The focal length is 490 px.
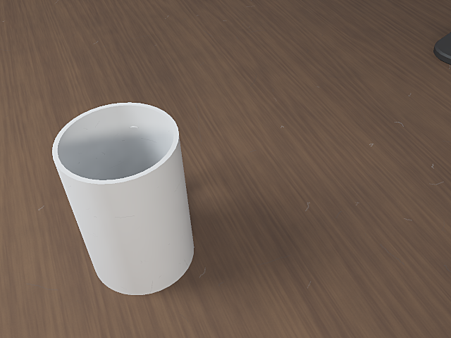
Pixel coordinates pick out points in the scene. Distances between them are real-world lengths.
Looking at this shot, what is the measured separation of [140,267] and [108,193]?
7.1cm

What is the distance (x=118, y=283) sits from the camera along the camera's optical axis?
339 millimetres

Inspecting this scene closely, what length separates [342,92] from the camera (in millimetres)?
513

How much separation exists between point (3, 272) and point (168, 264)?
129 millimetres

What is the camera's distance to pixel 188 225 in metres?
0.34

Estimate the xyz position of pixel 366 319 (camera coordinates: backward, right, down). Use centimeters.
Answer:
(-32.6, 9.3, 9.9)

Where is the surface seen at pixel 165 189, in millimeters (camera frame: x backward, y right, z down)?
(-293, -36, 12)

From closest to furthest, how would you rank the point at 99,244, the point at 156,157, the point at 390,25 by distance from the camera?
1. the point at 99,244
2. the point at 156,157
3. the point at 390,25

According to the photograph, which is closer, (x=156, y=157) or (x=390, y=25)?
(x=156, y=157)

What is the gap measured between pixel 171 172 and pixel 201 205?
0.385ft

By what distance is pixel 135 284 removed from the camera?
13.25 inches

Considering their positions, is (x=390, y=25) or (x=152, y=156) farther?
(x=390, y=25)

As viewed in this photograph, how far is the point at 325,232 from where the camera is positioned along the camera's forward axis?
38.0 centimetres

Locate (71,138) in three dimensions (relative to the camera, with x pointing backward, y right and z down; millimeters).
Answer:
(-313, -98, -19)

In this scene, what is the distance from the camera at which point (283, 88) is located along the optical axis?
52.3 cm

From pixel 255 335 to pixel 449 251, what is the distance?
0.16 metres

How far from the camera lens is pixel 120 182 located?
270 millimetres

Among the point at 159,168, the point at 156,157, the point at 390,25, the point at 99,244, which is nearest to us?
the point at 159,168

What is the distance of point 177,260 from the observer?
34.1 cm

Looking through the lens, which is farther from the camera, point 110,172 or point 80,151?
point 110,172

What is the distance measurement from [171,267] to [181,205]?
0.164ft

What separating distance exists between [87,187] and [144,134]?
75mm

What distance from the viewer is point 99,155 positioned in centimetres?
34.1
